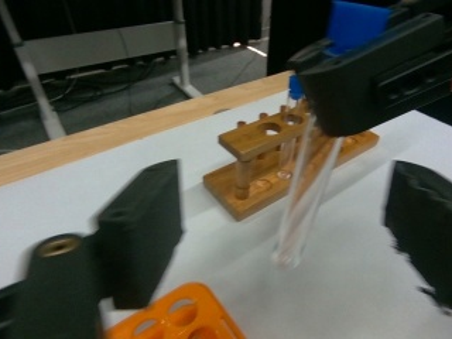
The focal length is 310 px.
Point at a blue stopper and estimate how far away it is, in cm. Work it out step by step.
Pixel: (358, 20)
Opposite edges: (330, 26), (377, 34)
Span in the image = √((377 − 330)² + (34 − 26)²) = 48 px
Actual span ≈ 1.4 cm
Distance from the camera = focal length × actual span / span in the image = 310 × 1.4 / 48 = 9.0 cm
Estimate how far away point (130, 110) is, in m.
1.684
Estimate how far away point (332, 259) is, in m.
0.280
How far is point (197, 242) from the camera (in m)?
0.287
